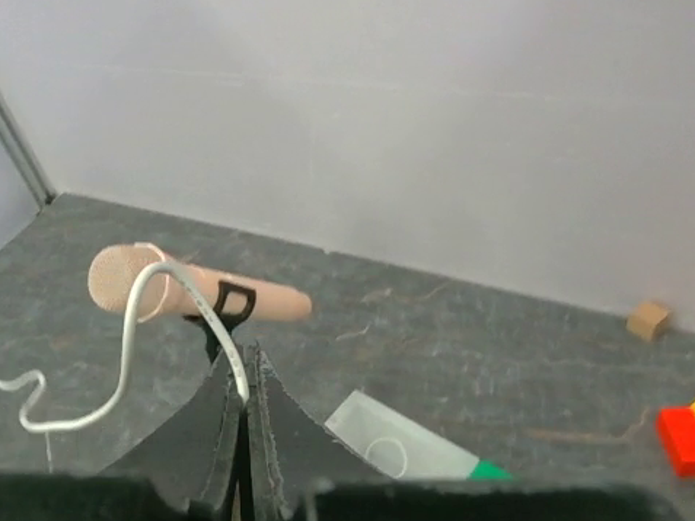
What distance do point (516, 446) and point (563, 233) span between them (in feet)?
0.698

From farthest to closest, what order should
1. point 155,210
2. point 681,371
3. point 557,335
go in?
point 155,210
point 557,335
point 681,371

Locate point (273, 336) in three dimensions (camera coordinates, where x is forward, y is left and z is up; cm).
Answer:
(71.5, 8.6, -8.8)

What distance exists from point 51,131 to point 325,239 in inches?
18.92

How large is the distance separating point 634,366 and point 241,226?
50.7cm

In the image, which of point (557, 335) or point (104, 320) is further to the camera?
point (104, 320)

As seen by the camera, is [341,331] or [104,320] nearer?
[341,331]

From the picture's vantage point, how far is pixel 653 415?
0.598 meters

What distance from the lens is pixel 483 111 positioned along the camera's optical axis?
23.77 inches

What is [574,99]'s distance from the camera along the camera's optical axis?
561 mm

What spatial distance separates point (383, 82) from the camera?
0.628m

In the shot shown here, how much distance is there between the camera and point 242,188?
0.825 m

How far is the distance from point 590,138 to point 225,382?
529 mm

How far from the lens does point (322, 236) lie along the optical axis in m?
0.819

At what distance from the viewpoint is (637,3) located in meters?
0.494

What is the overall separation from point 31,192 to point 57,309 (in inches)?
13.37

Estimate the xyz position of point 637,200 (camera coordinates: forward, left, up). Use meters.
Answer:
(0.598, -0.250, 0.052)

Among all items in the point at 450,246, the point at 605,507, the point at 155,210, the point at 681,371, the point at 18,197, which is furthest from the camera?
the point at 18,197

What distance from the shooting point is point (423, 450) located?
0.521 metres

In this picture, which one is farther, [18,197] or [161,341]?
[18,197]

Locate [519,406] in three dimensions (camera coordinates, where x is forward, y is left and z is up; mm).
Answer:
(619, -160, -139)

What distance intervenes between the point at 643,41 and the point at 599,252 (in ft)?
0.696

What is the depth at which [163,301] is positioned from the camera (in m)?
0.377
